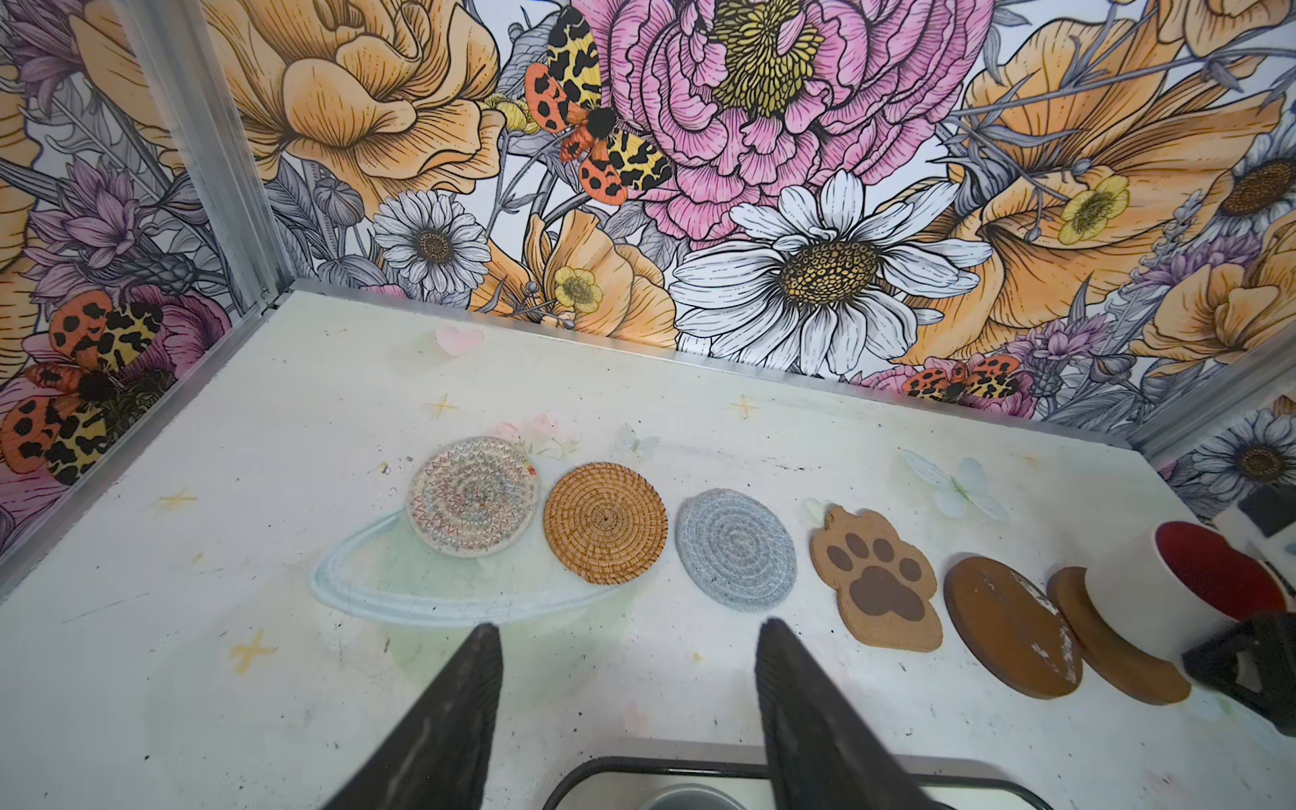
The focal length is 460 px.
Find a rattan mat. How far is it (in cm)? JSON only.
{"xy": [605, 523], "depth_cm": 39.2}
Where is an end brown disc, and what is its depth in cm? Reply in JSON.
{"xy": [1123, 667], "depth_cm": 39.4}
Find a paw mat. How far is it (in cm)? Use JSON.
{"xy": [876, 578], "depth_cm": 40.8}
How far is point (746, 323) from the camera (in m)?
0.572
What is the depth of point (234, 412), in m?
0.396
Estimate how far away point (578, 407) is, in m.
0.481
